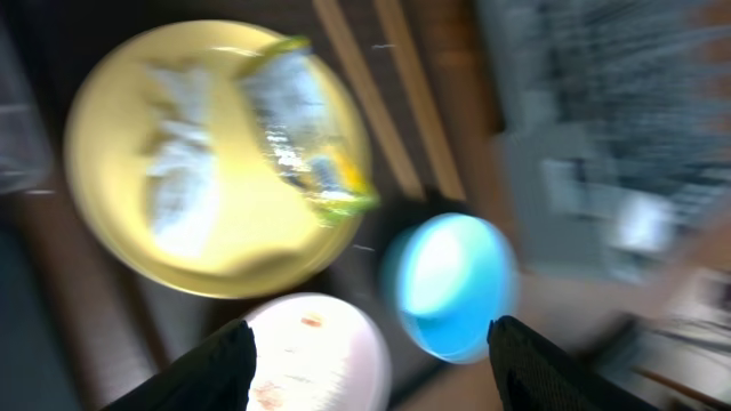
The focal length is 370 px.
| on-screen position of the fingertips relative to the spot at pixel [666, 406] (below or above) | above |
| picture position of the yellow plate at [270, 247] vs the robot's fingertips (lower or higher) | higher |
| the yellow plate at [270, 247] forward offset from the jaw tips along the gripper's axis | 162 mm |
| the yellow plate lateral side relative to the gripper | left |
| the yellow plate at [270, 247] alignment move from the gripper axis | 72 mm left, then 76 mm down |
